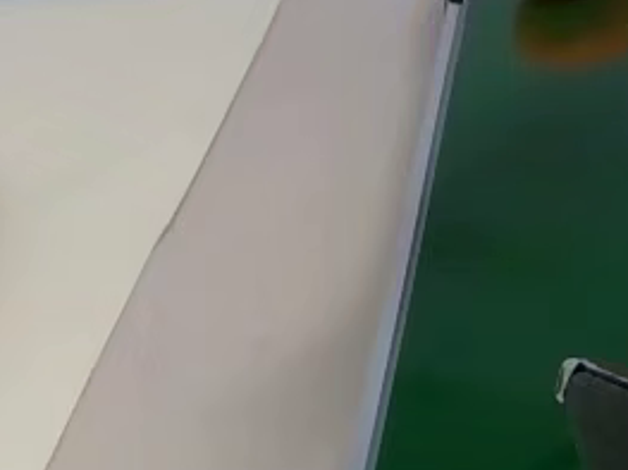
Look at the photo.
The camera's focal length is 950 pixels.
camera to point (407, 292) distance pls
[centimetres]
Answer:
about 30.8 centimetres
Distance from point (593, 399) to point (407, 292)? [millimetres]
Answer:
about 205 millimetres
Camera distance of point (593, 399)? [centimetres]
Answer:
about 10.3 centimetres
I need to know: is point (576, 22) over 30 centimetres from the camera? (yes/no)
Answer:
yes
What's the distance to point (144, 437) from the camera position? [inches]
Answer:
about 14.4 inches
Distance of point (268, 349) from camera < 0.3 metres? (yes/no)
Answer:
no
